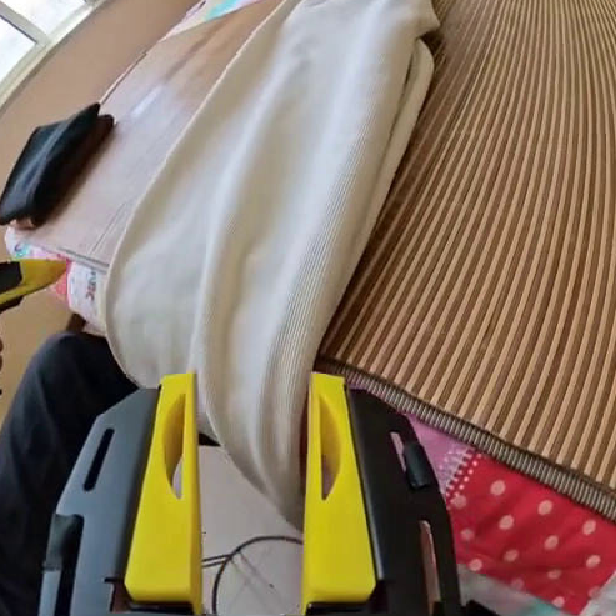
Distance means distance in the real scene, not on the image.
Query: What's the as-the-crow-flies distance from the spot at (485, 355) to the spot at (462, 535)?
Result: ~4.1 inches
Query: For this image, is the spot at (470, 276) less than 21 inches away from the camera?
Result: yes
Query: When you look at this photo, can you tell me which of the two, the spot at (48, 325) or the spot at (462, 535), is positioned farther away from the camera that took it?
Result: the spot at (48, 325)
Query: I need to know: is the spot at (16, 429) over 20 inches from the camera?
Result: no
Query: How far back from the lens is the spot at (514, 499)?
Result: ~6.2 inches
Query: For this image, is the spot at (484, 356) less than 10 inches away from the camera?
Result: yes
